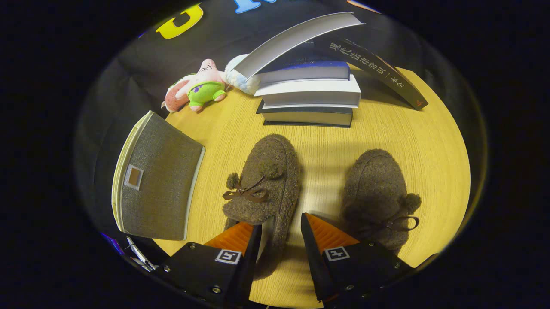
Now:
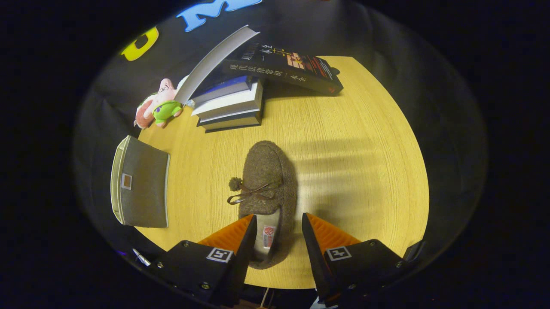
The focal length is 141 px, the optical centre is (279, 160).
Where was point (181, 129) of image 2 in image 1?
[223, 117]
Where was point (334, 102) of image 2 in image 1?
[419, 117]
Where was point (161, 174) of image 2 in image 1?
[187, 171]
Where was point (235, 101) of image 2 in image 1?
[327, 88]
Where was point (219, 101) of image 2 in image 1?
[301, 83]
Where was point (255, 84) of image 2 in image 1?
[351, 75]
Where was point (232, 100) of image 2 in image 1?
[324, 86]
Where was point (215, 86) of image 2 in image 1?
[299, 65]
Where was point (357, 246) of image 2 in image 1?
on the gripper
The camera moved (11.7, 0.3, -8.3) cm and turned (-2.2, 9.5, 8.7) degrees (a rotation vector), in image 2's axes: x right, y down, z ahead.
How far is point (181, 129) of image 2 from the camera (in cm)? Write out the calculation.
Match in image 1: (223, 117)
Lens distortion: too large to triangulate
Estimated depth ~ 38.9 cm
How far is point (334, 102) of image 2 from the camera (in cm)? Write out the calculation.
Match in image 1: (419, 117)
Lens distortion: too large to triangulate
Estimated depth ~ 28.9 cm
